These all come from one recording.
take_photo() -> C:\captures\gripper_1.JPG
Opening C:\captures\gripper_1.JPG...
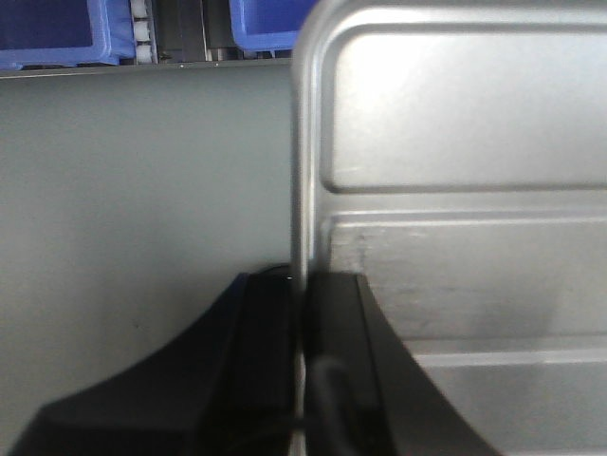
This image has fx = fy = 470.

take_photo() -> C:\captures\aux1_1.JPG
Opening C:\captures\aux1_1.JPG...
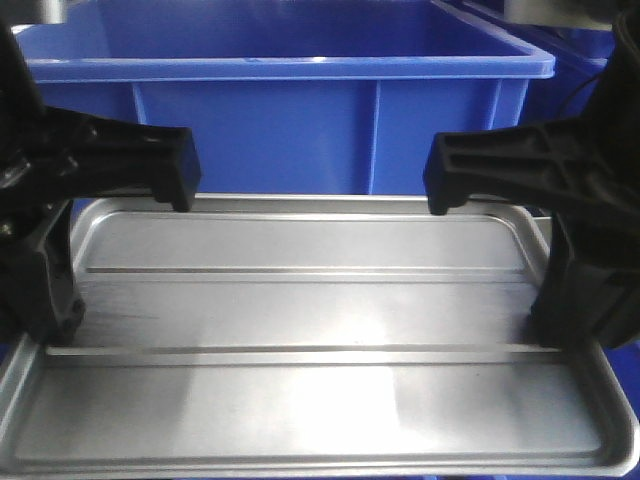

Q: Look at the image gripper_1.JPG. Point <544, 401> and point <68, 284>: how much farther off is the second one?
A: about 0.831 meters
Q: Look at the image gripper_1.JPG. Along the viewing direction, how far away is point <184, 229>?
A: about 0.946 meters
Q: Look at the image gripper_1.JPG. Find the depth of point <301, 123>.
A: about 0.108 meters
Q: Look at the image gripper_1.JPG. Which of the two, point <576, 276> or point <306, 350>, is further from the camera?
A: point <576, 276>
